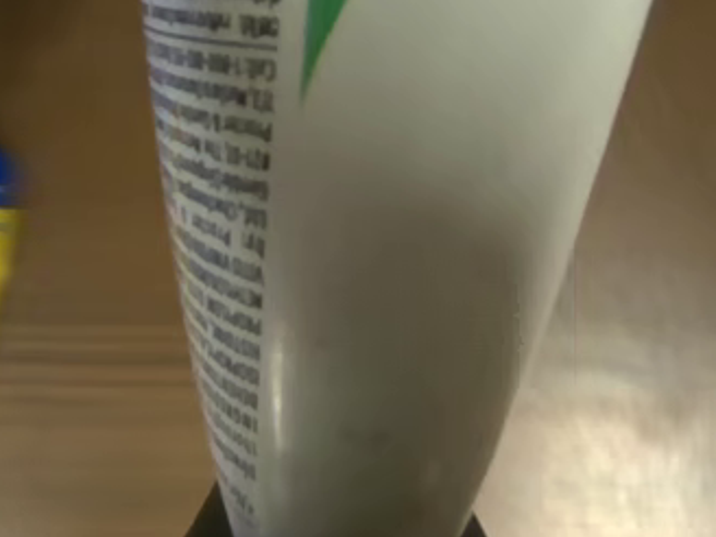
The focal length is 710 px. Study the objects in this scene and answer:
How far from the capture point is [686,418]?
30.2 centimetres

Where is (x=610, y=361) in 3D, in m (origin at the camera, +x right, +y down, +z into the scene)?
(0.101, 0.037, 0.293)

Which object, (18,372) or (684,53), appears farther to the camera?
(18,372)

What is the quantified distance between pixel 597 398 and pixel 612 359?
18 millimetres

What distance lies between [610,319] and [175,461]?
7.50 inches

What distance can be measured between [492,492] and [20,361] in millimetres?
208

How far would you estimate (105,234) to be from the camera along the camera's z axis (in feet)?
0.899

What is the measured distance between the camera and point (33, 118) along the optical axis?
0.259 m

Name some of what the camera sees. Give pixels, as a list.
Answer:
- white tube [394, 158]

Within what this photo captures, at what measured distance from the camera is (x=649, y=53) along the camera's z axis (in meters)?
0.253

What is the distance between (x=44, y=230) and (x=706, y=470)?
11.42 inches

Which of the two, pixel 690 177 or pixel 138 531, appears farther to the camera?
pixel 138 531

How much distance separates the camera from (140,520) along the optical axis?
32.0 cm

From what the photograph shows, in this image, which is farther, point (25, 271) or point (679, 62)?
point (25, 271)

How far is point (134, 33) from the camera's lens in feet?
0.818

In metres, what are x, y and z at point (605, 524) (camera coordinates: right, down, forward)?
(0.107, 0.111, 0.319)

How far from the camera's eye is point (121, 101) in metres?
0.257

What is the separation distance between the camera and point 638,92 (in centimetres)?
25.7
